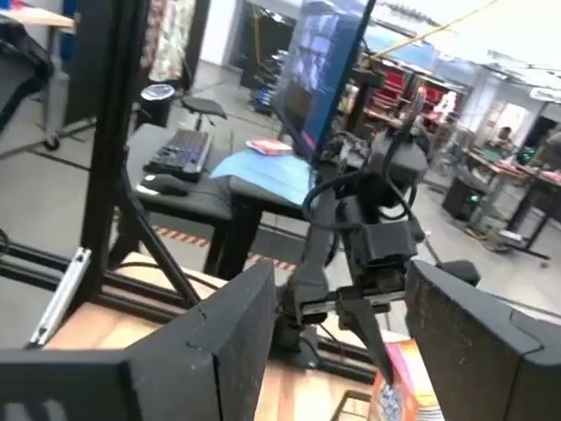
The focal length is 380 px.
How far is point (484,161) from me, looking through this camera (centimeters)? It's about 476.6 centimeters away.
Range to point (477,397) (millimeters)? Looks like 67 millimeters.
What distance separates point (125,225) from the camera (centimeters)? I'd say 61.6 centimeters.
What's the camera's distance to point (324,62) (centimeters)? Somewhere near 100.1 centimeters.
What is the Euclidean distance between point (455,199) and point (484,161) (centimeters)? It's about 60.3 centimeters.
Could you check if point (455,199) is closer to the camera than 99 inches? no
